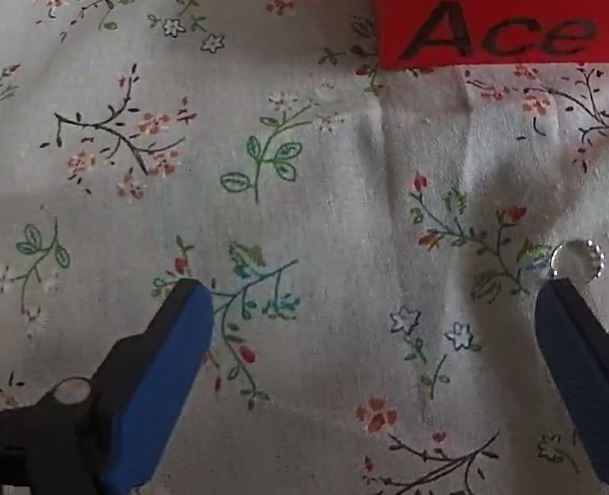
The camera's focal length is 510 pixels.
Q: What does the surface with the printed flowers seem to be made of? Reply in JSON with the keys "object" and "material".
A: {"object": "flower-printed surface", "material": "fabric"}
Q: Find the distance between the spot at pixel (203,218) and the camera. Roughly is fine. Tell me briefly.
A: Somewhere near 6 inches.
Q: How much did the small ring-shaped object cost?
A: I can't tell its price from a photo.
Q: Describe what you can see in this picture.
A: Your two blue-padded gripper fingers are over a pale cloth printed with flowers and sprigs, with a small shiny ring-shaped object near the right finger and part of a red item marked "Ace" in the top right corner.
